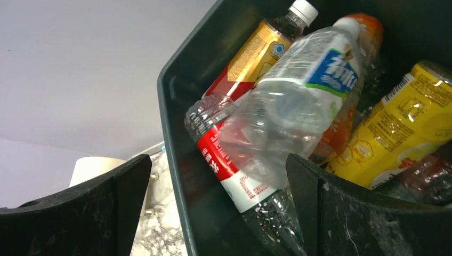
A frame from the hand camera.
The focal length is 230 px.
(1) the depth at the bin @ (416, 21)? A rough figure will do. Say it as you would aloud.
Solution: Twenty-one centimetres.
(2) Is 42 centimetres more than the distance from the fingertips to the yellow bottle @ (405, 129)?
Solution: Yes.
